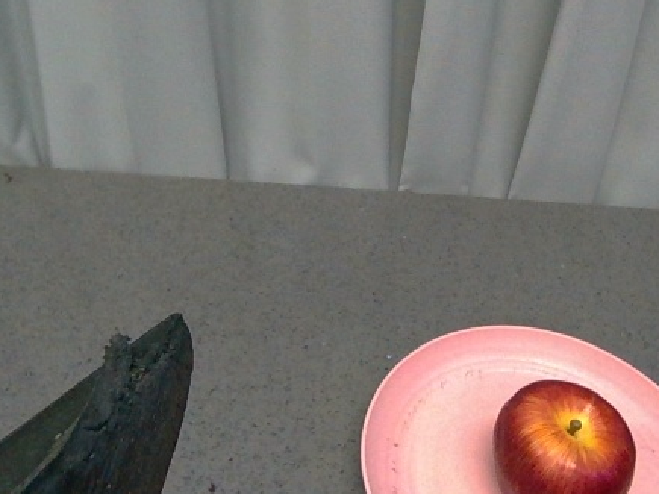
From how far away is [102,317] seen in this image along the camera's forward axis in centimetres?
51.6

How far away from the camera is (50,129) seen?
0.694 metres

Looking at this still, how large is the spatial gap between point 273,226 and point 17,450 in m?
0.556

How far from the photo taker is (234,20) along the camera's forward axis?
0.606 metres

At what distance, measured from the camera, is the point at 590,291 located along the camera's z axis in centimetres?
55.2

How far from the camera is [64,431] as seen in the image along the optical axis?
0.074 metres

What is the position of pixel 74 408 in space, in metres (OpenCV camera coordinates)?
(-0.031, 0.020, 0.078)

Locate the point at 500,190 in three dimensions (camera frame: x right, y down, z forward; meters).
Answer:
(0.198, -0.066, 0.682)

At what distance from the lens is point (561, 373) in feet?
1.476

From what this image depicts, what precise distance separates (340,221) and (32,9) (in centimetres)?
36.9

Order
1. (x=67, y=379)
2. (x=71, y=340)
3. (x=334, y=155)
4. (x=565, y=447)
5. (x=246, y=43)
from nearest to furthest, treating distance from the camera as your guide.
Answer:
(x=565, y=447) → (x=67, y=379) → (x=71, y=340) → (x=246, y=43) → (x=334, y=155)

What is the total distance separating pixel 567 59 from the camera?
57.1 cm

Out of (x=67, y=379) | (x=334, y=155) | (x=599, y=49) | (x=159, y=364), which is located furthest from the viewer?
(x=334, y=155)

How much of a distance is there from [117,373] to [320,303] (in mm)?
449

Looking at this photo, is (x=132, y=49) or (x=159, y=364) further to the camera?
(x=132, y=49)

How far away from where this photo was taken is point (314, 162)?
68.5cm

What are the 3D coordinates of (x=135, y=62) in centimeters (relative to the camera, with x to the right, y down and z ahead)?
(-19.8, -19.0, 63.3)

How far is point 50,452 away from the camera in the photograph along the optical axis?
0.071m

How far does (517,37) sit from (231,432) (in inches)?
17.69

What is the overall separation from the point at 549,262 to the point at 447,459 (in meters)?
0.266

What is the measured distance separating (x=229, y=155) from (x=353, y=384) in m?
0.343

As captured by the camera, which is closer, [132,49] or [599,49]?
[599,49]
